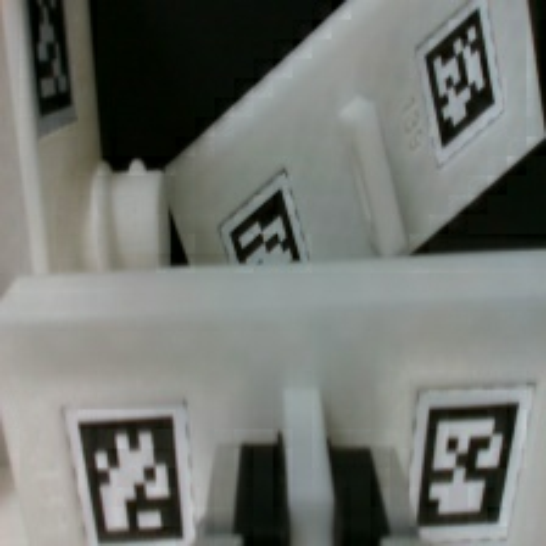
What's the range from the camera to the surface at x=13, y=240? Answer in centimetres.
Approximately 13.5 cm.
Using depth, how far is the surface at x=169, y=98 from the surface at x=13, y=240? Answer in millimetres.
Approximately 61 mm.
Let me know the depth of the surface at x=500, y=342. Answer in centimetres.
Approximately 7.1 cm.
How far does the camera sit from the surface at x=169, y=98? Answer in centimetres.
Approximately 13.4 cm.
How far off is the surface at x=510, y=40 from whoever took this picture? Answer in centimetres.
Approximately 13.0 cm.
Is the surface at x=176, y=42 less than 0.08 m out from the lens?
No.
